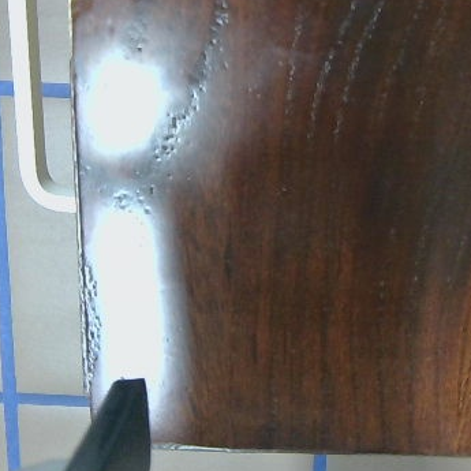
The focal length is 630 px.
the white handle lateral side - Left.
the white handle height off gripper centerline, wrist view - 3.0 centimetres up.
